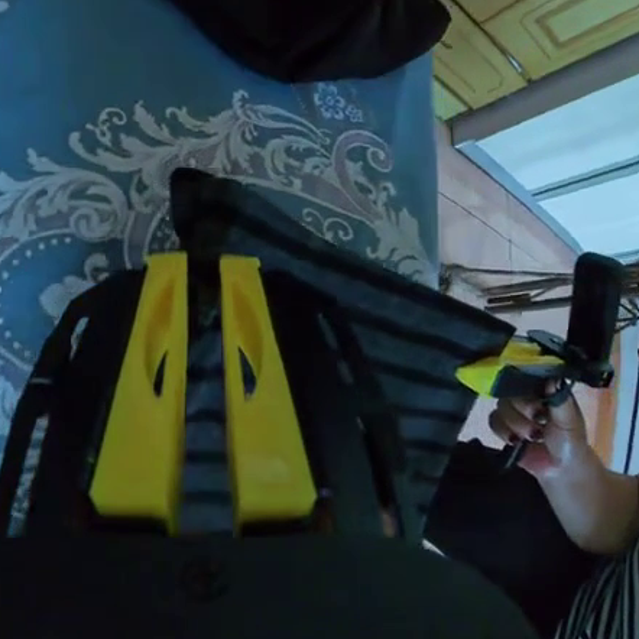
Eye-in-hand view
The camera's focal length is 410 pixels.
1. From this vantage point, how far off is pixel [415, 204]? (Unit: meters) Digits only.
0.460
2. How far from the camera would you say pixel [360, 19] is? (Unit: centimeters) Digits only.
31.6
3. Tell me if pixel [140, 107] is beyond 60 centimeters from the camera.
nope
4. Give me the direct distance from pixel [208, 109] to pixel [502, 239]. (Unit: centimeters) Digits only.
209.8
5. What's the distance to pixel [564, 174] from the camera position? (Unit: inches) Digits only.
77.1
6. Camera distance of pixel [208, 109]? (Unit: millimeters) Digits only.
305
